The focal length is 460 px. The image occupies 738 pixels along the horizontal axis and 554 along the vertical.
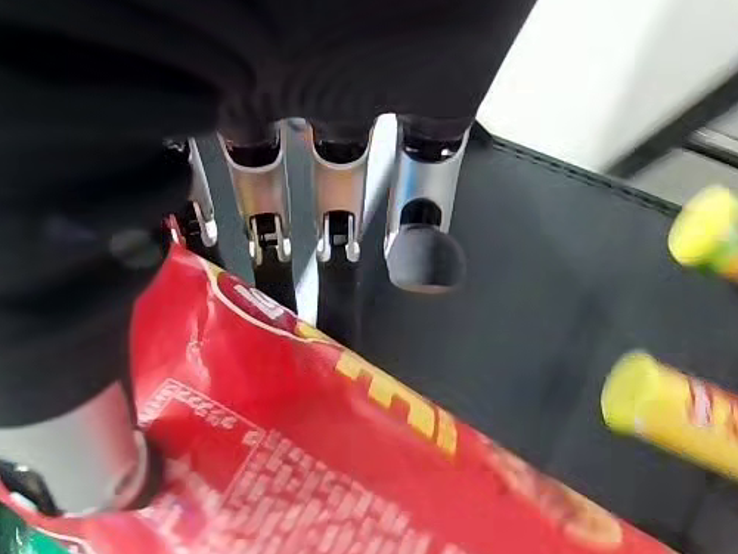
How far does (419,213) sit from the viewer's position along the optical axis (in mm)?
129

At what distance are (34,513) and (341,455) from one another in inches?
2.45

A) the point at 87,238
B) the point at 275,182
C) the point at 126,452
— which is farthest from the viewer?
the point at 275,182

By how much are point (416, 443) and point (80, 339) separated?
7.7cm

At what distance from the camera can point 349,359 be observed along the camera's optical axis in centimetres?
11.6

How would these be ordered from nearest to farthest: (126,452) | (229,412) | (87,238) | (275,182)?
(87,238), (126,452), (229,412), (275,182)

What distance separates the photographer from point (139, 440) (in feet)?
0.27

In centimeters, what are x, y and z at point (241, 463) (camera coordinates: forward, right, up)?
(9.6, -2.7, -3.9)

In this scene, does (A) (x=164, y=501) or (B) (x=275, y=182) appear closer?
(A) (x=164, y=501)

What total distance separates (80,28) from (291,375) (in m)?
0.08

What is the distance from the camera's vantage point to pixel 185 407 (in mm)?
99

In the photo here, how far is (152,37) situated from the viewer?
4.7 centimetres

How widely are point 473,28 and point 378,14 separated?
1.5cm

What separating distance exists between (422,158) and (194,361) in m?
0.07

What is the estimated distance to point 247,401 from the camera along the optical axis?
101 mm

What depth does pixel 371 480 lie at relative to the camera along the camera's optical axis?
0.332 feet

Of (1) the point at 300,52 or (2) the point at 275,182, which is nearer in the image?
(1) the point at 300,52

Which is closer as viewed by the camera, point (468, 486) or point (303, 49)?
point (303, 49)

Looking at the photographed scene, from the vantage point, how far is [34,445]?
0.211ft

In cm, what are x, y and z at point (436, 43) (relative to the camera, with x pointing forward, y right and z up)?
(6.9, 0.9, 3.4)

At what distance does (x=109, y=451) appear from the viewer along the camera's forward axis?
0.239 feet

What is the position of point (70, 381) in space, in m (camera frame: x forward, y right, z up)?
(0.061, -0.041, -0.015)

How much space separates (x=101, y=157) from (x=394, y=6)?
4.1 centimetres
